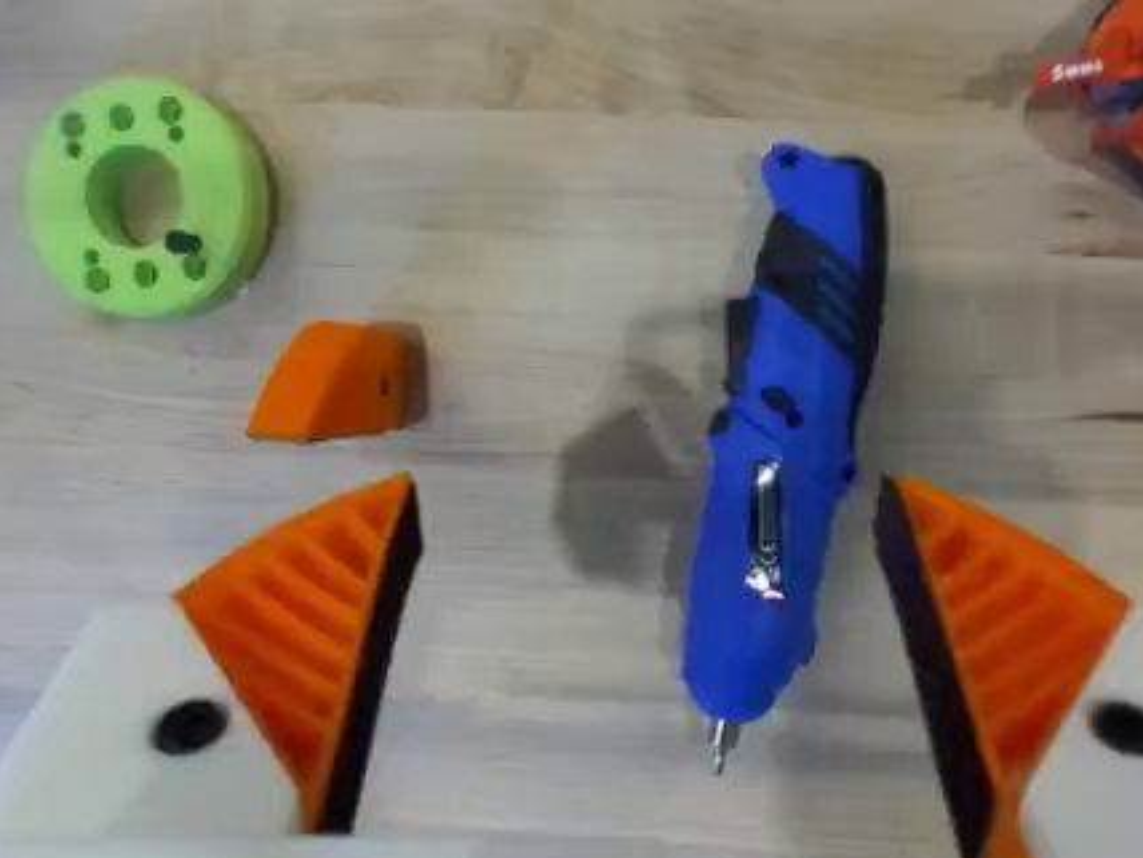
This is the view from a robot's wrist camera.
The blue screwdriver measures 5.4 cm across.
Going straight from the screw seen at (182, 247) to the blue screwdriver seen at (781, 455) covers 22.9 cm.
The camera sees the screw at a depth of 35.6 cm.
